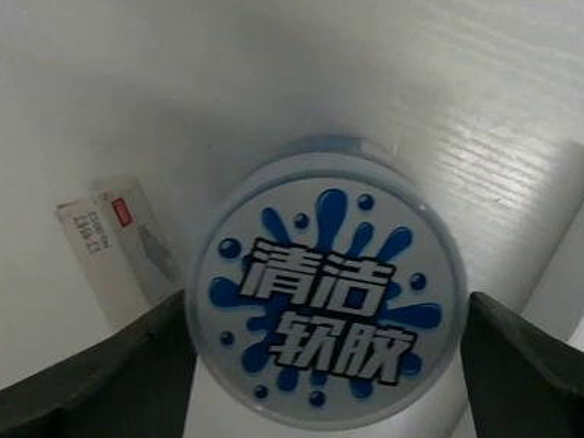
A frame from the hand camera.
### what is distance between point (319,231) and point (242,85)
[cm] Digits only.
8.1

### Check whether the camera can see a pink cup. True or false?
False

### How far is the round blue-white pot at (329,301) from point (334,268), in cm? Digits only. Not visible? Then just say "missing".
0.8

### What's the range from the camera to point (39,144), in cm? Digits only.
20.1

